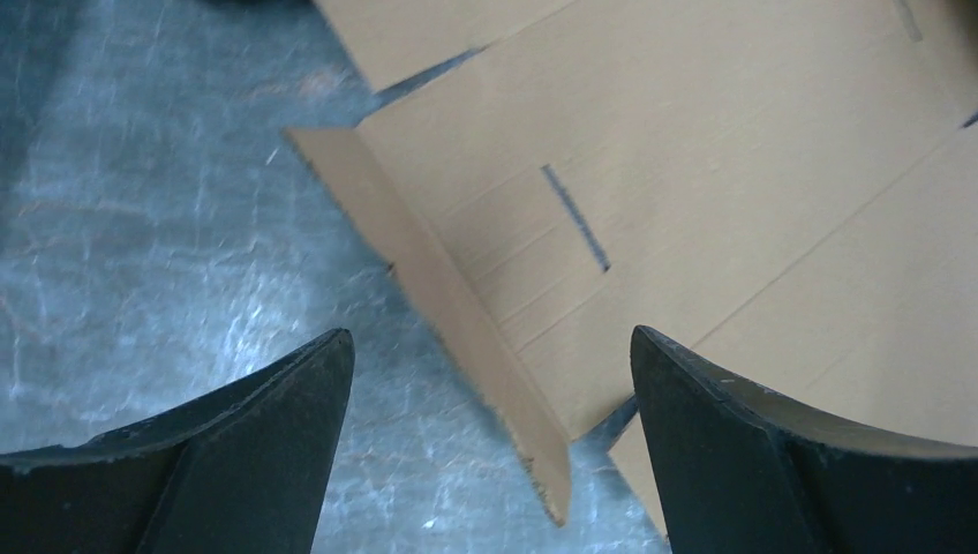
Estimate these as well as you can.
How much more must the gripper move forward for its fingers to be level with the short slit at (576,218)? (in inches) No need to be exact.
4 inches from the fingertips.
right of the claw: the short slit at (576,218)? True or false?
true
